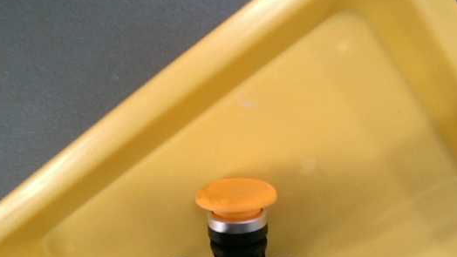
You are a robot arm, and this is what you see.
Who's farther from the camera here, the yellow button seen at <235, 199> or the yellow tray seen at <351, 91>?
the yellow tray
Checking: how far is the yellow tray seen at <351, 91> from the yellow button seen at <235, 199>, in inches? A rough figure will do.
About 3 in.
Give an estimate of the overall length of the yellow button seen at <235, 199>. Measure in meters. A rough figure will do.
I'd say 0.04 m.
